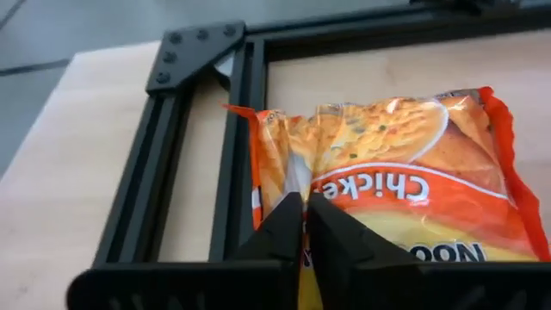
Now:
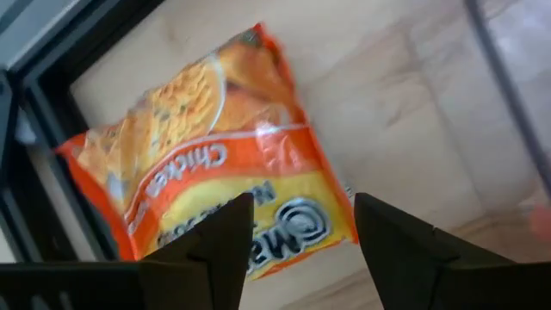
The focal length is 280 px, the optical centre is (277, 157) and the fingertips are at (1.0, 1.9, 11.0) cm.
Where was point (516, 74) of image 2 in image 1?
out of view
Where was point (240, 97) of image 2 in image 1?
[462, 143]
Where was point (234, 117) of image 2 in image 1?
[449, 158]
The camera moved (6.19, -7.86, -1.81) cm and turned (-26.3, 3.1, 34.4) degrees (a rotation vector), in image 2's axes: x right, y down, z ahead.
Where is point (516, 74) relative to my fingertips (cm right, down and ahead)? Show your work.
Match in image 1: out of view, so can't triangulate
Estimated depth ≈ 11.7 cm
Right of the camera = (x − centre x) × depth ÷ focal length = (516 − 277) × 11.7 ÷ 280 = 10.0 cm
Down from the camera = (y − centre y) × depth ÷ focal length = (74 − 157) × 11.7 ÷ 280 = -3.5 cm
Offset = (right, down, depth) − fingertips = (10.0, -3.5, 11.7) − (1.0, 1.9, 11.0) = (9.0, -5.4, 0.7) cm
If I closed now, would that point be between the fingertips? no
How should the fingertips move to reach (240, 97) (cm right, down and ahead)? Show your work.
Match in image 1: (462, 143)
Lens distortion: small
Corrected for the turn = (462, 143) rotated by (26.3, -3.1, -34.4) degrees = (393, -117)
Parallax in y = -117 − 97 = -214 px
Pixels from centre = -117 − 157 = -274 px
Depth = (focal length × move down − pixels from centre × move ahead) ÷ parallax = (280 × (-7.86) − (-274) × (-1.81)) ÷ (-214) = (-2200.8 − 495.94) ÷ (-214) = -2696.74 ÷ (-214) = 12.6 cm
Right of the camera = (x − centre x) × depth ÷ focal length = (240 − 277) × 12.6 ÷ 280 = -1.7 cm
Down from the camera = (y − centre y) × depth ÷ focal length = (97 − 157) × 12.6 ÷ 280 = -2.7 cm
Offset = (right, down, depth) − fingertips = (-1.7, -2.7, 12.6) − (1.0, 1.9, 11.0) = (-2.7, -4.6, 1.6) cm
If I closed now, would that point be between the fingertips? no
